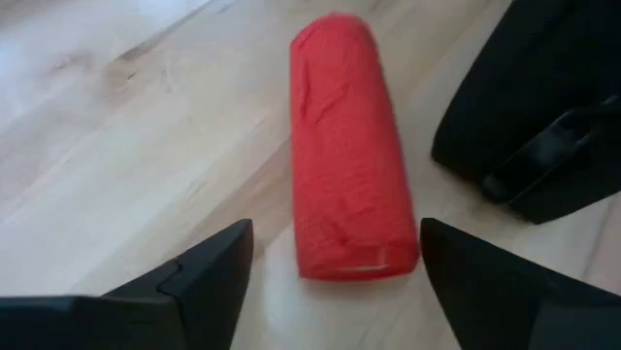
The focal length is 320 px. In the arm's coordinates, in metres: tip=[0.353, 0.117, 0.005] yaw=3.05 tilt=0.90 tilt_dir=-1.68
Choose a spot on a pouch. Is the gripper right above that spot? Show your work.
Pouch: at (543, 107)
Going straight down, the gripper lands at: (341, 233)
Error right in the image ≈ 0.058 m
Error up in the image ≈ 0.024 m
Image right, in the arm's axes = (cos(yaw), sin(yaw)) = (cos(3.05), sin(3.05)) = (-0.996, 0.091)
Image up, in the arm's axes = (-sin(yaw), cos(yaw)) = (-0.091, -0.996)
Move = error right * image right + error up * image up = 0.058 * (-0.996, 0.091) + 0.024 * (-0.091, -0.996) = (-0.060, -0.019) m
Target = tip + move = (0.353, 0.117) + (-0.060, -0.019) = (0.293, 0.098) m
Length of the move = sqrt((-0.060)^2 + (-0.019)^2) = 0.063 m
Lined up (within 0.02 m)? 0.063 >= 0.02, so no
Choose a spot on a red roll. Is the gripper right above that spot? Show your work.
Red roll: at (345, 155)
Going straight down, the gripper lands at: (341, 233)
Error right in the image ≈ 0.001 m
Error up in the image ≈ 0.020 m
Image right, in the arm's axes = (cos(yaw), sin(yaw)) = (cos(3.05), sin(3.05)) = (-0.996, 0.091)
Image up, in the arm's axes = (-sin(yaw), cos(yaw)) = (-0.091, -0.996)
Move = error right * image right + error up * image up = 0.001 * (-0.996, 0.091) + 0.020 * (-0.091, -0.996) = (-0.003, -0.020) m
Target = tip + move = (0.353, 0.117) + (-0.003, -0.020) = (0.350, 0.097) m
Length of the move = sqrt((-0.003)^2 + (-0.020)^2) = 0.02022 m
Lined up (within 0.02 m)? 0.02022 >= 0.02, so no
